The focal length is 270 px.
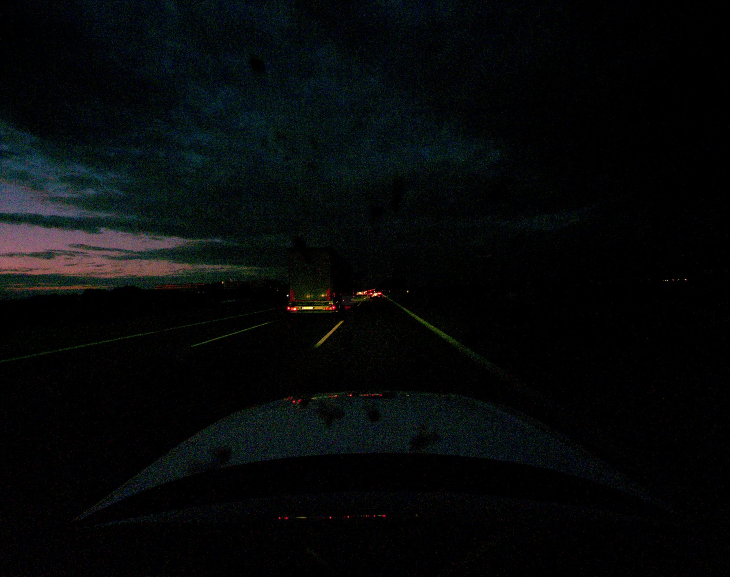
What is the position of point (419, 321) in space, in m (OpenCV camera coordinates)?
(2.35, 1.59, 12.97)

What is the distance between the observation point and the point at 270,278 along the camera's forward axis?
1390 centimetres

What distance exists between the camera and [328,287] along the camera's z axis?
547 inches

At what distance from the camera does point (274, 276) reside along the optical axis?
13923 mm

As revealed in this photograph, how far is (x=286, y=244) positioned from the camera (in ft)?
46.2

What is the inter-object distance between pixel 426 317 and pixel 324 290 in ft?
17.9

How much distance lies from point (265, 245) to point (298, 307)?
3.67 meters

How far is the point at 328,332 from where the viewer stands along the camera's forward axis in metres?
9.94

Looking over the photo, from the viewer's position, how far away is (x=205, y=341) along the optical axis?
871 cm

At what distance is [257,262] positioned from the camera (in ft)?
45.3

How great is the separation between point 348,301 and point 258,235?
12.6 meters

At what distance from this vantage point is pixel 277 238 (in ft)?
45.2

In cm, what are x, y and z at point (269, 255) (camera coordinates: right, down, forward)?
(-508, -154, 1379)

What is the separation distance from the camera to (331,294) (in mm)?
14643

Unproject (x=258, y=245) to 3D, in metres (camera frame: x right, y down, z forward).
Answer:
(-5.55, -2.05, 13.62)
